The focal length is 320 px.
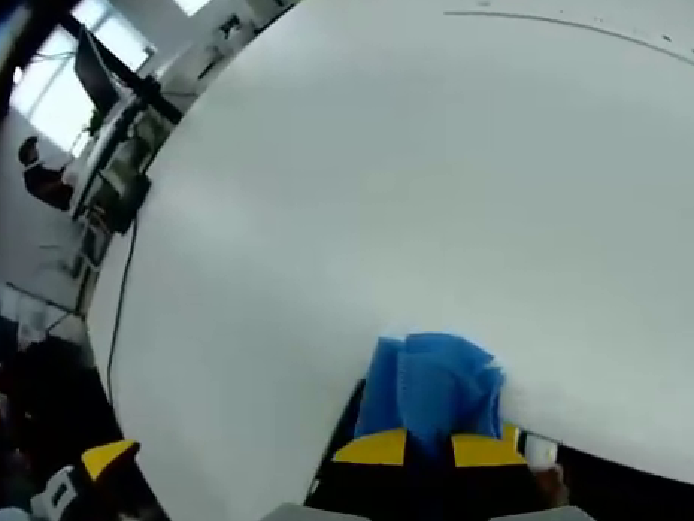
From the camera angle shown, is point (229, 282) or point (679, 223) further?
point (229, 282)

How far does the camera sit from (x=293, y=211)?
0.221 m

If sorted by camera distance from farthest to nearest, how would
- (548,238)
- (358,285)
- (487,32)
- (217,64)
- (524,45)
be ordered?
(217,64) > (487,32) > (524,45) > (358,285) > (548,238)

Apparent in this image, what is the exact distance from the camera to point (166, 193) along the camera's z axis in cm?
37.4

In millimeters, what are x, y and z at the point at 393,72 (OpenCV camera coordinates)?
(32, -168, 242)

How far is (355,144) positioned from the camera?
0.220 m

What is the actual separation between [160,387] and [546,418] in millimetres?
296

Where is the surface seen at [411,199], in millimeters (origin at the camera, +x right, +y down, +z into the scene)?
(36, -36, 177)

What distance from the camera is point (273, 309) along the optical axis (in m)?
0.195

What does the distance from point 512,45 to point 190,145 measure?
1.369 feet

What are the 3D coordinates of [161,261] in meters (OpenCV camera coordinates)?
(-0.206, -0.003, 0.304)

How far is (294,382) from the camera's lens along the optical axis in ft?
0.552

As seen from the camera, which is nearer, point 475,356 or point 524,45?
point 475,356

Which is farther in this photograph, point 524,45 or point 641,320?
point 524,45

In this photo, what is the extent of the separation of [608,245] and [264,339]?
0.202 meters

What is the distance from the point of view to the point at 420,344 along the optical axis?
110 millimetres

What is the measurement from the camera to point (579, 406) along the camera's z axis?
3.76 inches

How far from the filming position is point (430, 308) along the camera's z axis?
147 millimetres

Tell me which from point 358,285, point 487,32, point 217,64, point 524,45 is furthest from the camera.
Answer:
point 217,64

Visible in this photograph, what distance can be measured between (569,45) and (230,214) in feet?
1.076

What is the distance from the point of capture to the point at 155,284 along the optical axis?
29.6 centimetres

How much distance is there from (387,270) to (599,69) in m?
0.228

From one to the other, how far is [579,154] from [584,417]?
0.143m
